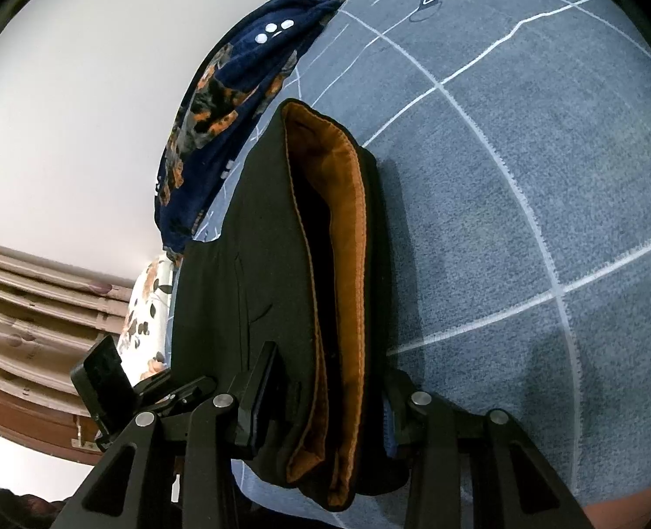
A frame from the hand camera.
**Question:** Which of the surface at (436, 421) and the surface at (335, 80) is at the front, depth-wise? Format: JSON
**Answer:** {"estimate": "surface at (436, 421)"}

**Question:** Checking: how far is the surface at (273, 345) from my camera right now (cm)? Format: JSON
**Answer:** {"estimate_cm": 11}

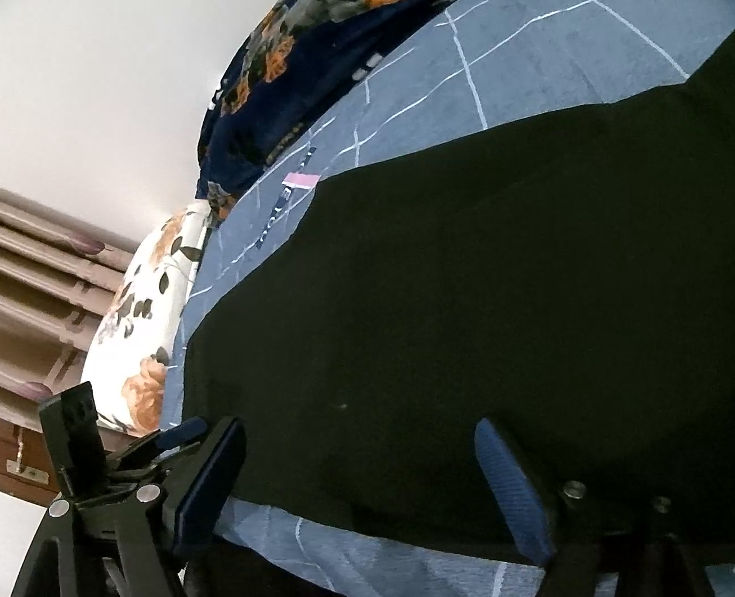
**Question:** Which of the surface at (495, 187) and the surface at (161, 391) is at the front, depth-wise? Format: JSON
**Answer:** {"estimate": "surface at (495, 187)"}

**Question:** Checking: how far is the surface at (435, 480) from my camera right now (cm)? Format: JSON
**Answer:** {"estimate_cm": 12}

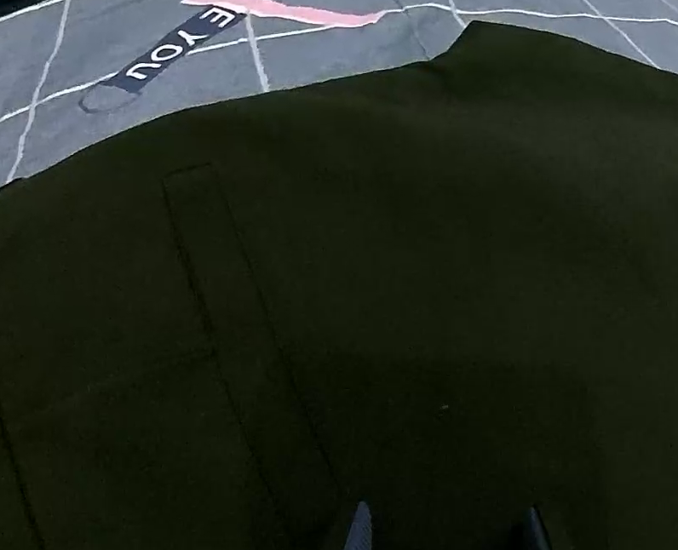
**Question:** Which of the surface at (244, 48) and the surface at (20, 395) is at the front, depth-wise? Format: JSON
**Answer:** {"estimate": "surface at (20, 395)"}

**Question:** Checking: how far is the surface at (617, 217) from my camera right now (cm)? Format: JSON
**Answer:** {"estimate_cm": 17}

